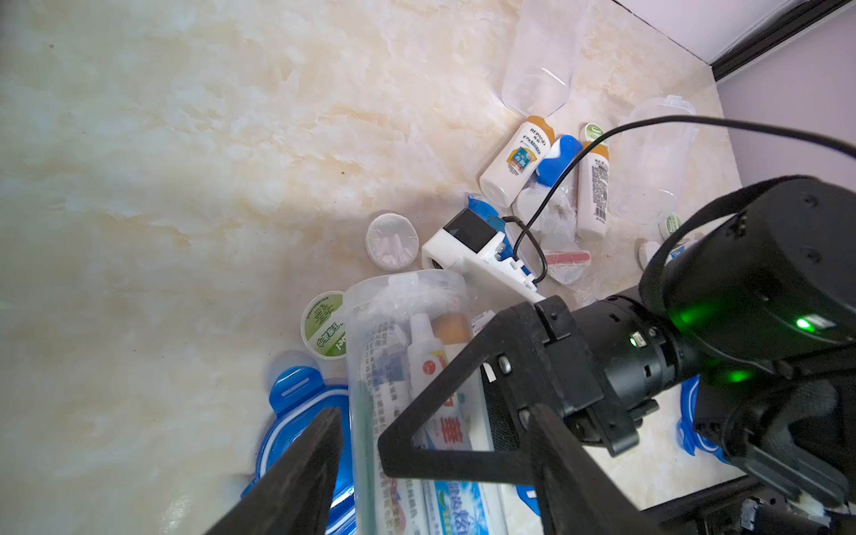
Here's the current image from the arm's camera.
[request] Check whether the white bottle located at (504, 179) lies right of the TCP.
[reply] Yes.
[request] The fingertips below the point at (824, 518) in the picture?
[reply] No.
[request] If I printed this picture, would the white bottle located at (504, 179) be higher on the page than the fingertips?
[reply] Yes.
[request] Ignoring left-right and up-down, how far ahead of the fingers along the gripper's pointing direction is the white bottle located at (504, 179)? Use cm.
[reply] It's 23.6 cm.
